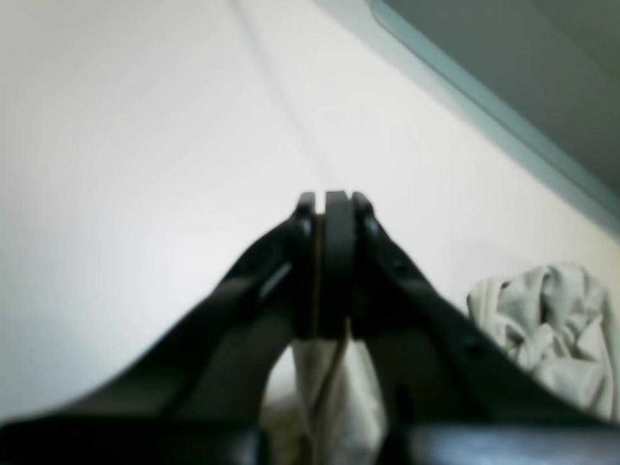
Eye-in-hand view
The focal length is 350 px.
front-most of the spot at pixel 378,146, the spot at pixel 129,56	spot at pixel 129,56
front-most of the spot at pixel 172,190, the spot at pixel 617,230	spot at pixel 172,190
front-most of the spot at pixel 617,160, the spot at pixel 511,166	spot at pixel 511,166
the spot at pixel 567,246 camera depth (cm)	39
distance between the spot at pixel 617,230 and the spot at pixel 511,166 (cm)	21
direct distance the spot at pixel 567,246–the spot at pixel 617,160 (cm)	24
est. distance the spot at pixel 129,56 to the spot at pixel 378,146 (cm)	21
